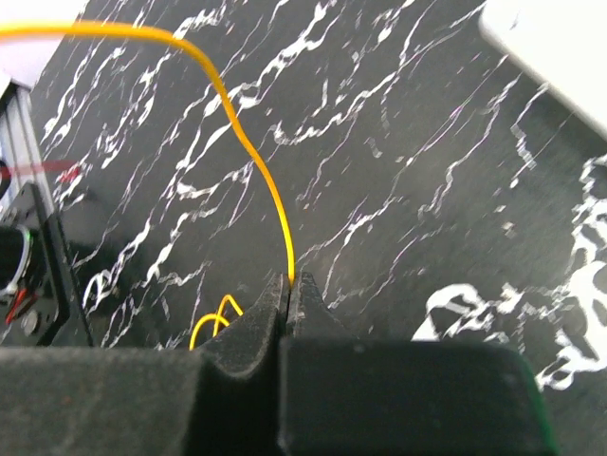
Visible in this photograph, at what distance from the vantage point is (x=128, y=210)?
32.3 cm

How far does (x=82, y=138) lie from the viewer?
411 mm

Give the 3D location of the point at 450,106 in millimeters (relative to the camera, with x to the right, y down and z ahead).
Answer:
(68, -56, 188)

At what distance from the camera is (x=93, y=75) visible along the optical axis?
17.26 inches

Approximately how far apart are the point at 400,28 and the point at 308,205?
106mm

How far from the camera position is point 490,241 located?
16.1 cm

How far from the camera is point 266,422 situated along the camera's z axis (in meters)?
0.054

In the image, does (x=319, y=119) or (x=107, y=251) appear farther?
(x=107, y=251)

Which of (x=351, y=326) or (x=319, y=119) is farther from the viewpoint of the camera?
(x=319, y=119)

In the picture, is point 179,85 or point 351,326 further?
point 179,85

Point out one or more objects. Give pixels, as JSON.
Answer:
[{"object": "yellow cable", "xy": [232, 123]}]

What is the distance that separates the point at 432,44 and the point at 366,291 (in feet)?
0.414

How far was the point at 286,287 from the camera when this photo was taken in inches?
5.03

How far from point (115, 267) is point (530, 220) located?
0.280 meters

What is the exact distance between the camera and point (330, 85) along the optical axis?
0.772 feet

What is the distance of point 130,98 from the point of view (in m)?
0.373

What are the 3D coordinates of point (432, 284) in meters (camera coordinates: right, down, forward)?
(0.054, 0.024, 0.170)
